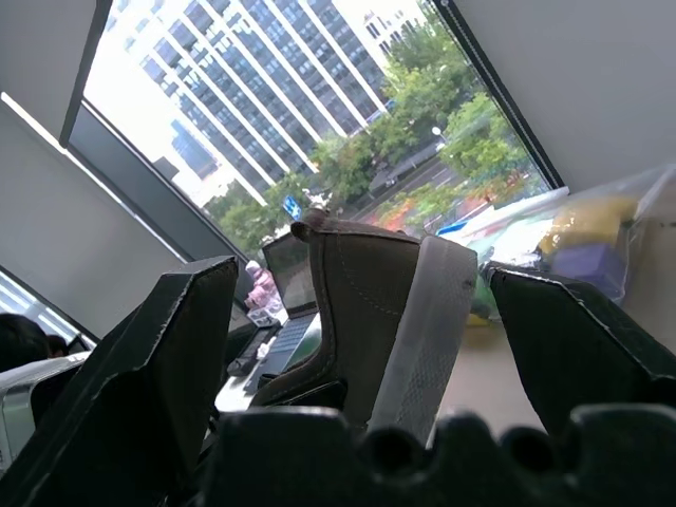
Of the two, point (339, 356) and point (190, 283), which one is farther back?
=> point (339, 356)
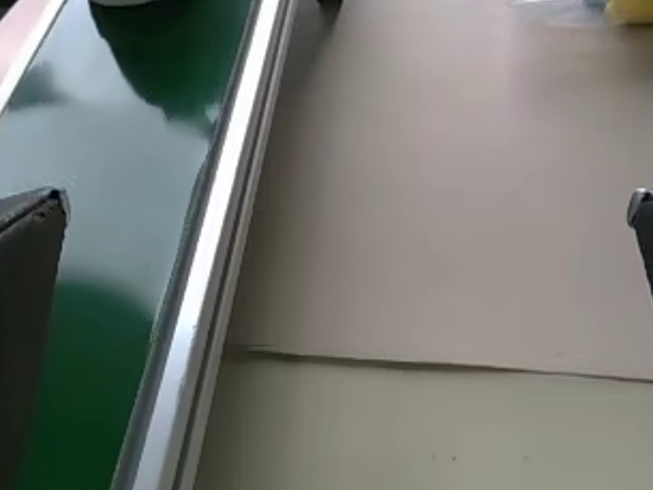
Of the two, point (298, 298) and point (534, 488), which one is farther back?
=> point (298, 298)
